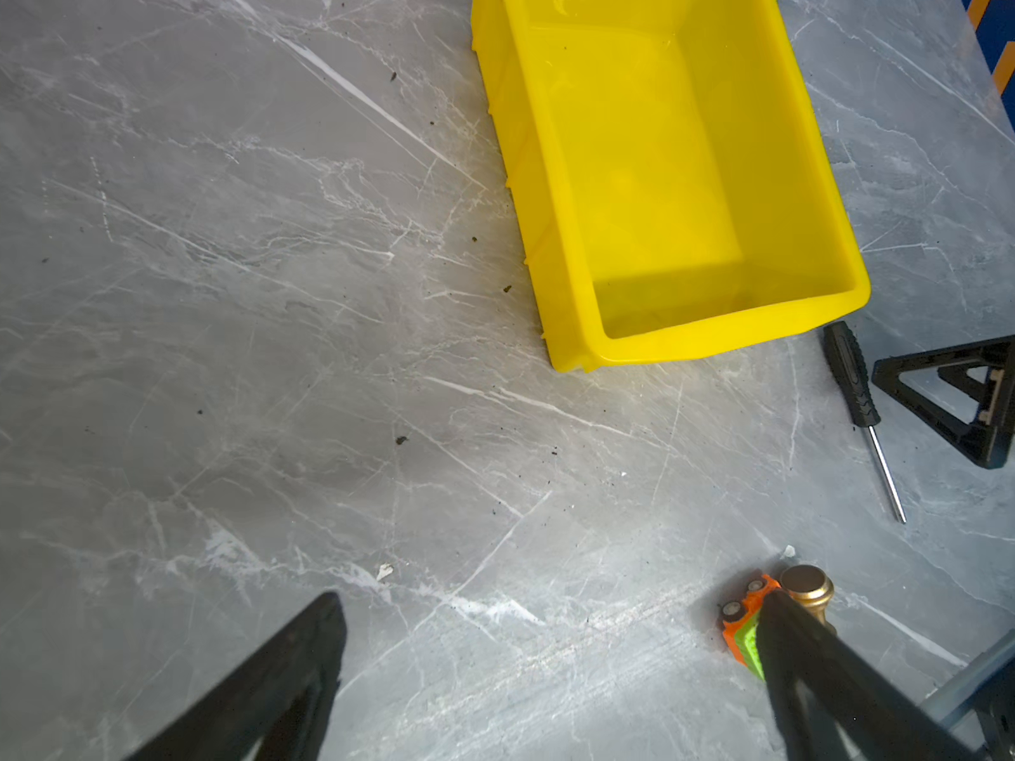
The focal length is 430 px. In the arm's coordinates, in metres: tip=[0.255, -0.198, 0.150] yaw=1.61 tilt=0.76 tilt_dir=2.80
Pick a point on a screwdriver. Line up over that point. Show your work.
Screwdriver: at (842, 350)
Going straight down, the gripper lands at: (476, 539)
Offset right in the image ≈ 0.256 m
Offset up in the image ≈ 0.111 m
Image right, in the arm's axes = (cos(yaw), sin(yaw)) = (cos(1.61), sin(1.61)) = (-0.039, 0.999)
Image up, in the arm's axes = (-sin(yaw), cos(yaw)) = (-0.999, -0.039)
Move = offset right * image right + offset up * image up = 0.256 * (-0.039, 0.999) + 0.111 * (-0.999, -0.039) = (-0.121, 0.251) m
Goal = tip + move = (0.255, -0.198) + (-0.121, 0.251) = (0.134, 0.053) m
Length of the move = sqrt((-0.121)^2 + 0.251^2) = 0.279 m
Lined up already (within 0.02 m)? 0.279 >= 0.02, so no
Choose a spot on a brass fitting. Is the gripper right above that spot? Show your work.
Brass fitting: at (808, 585)
Going straight down, the gripper lands at: (476, 539)
Offset right in the image ≈ 0.192 m
Offset up in the image ≈ -0.031 m
Image right, in the arm's axes = (cos(yaw), sin(yaw)) = (cos(1.61), sin(1.61)) = (-0.039, 0.999)
Image up, in the arm's axes = (-sin(yaw), cos(yaw)) = (-0.999, -0.039)
Move = offset right * image right + offset up * image up = 0.192 * (-0.039, 0.999) + (-0.031) * (-0.999, -0.039) = (0.023, 0.193) m
Goal = tip + move = (0.255, -0.198) + (0.023, 0.193) = (0.278, -0.005) m
Length of the move = sqrt(0.023^2 + 0.193^2) = 0.194 m
Lined up (within 0.02 m)? 0.194 >= 0.02, so no
